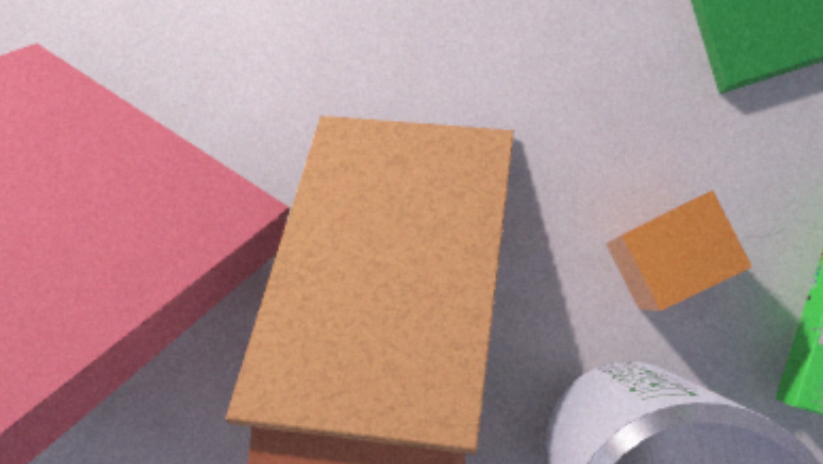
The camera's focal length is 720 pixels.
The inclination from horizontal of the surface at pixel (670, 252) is 0°.
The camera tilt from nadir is 9°.
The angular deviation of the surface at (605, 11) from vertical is 90°.
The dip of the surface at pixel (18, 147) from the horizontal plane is 50°.
